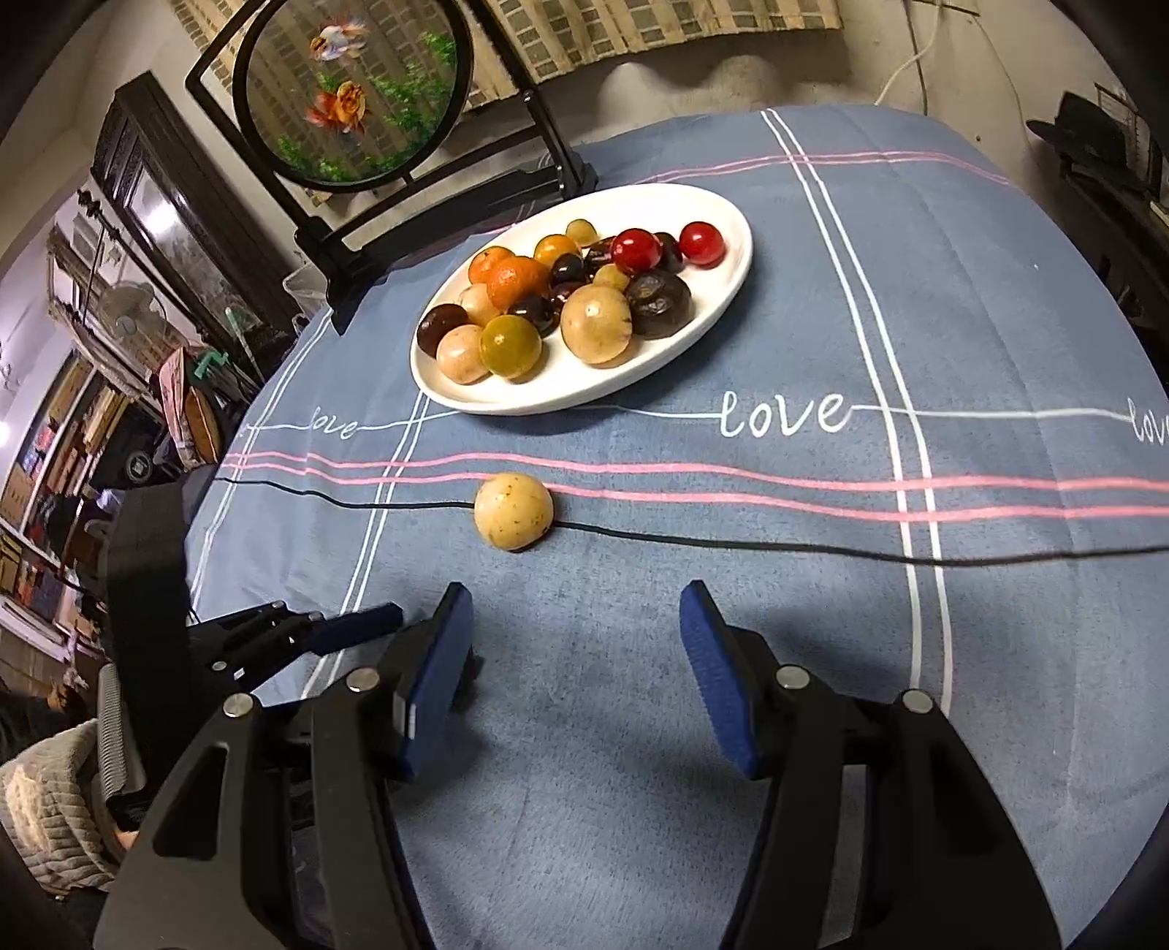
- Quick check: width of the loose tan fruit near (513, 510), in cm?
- 3.9 centimeters.
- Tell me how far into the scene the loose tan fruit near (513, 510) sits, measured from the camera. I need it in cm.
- 20.4 centimeters.
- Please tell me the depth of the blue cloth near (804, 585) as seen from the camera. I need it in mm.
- 155 millimeters.
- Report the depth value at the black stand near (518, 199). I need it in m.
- 0.417 meters.
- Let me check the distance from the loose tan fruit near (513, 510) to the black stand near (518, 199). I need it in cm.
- 38.3 centimeters.
